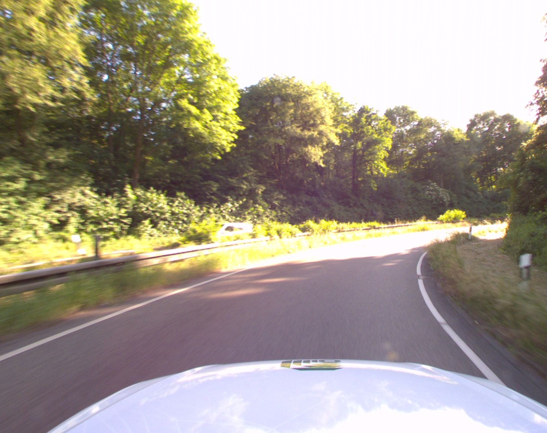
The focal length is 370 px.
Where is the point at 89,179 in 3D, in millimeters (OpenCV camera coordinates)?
(-11372, -2274, 24279)

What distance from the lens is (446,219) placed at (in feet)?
133

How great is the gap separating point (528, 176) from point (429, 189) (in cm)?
3791

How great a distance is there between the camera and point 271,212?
122 feet

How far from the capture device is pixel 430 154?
6047 cm

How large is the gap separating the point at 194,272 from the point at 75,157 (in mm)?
20308

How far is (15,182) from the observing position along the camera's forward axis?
19.4 metres

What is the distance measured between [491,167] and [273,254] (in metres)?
73.4

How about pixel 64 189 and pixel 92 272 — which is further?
pixel 64 189

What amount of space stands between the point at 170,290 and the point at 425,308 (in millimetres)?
5138

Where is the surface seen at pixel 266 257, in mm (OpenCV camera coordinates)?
(-214, 1569, 14460)

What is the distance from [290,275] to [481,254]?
32.9 ft

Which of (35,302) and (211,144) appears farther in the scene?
(211,144)

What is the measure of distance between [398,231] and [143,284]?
26673 millimetres

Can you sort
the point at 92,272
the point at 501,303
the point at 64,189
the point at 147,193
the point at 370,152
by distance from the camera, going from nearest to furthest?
1. the point at 501,303
2. the point at 92,272
3. the point at 64,189
4. the point at 147,193
5. the point at 370,152

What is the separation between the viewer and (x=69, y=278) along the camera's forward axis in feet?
22.0

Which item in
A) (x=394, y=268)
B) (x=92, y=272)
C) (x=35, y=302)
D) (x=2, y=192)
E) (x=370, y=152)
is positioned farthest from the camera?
(x=370, y=152)

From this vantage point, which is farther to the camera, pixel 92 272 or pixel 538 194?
pixel 538 194

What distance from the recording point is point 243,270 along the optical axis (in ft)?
36.1

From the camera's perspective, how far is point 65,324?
5.44 m

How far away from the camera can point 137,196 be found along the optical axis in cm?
2680

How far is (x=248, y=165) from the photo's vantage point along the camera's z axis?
35.8m

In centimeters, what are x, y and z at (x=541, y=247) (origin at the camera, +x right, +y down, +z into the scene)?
(921, 103, 1183)
